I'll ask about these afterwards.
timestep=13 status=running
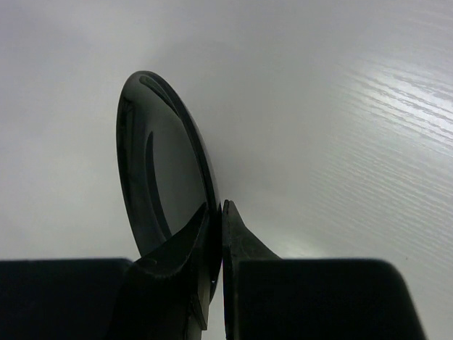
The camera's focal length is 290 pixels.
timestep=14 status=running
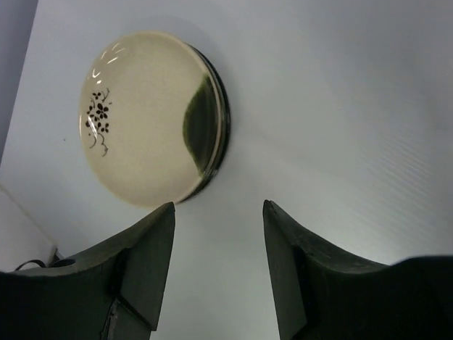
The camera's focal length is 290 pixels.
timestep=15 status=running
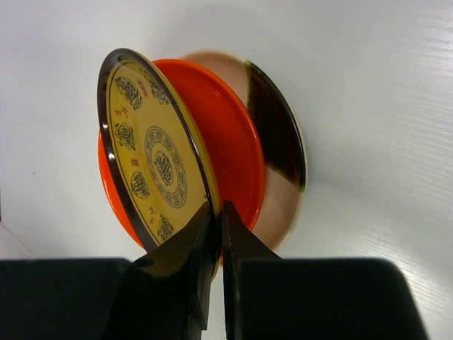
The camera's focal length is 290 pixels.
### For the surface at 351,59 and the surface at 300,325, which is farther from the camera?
surface at 351,59

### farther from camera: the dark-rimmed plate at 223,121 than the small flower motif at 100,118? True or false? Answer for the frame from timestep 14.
false

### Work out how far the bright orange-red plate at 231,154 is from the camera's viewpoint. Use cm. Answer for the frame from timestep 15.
19.4

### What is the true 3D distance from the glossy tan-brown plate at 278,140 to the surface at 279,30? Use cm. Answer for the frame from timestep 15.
7.4

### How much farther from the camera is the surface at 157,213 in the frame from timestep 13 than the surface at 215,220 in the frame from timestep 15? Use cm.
9.8

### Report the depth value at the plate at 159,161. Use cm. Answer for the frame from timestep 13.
20.3

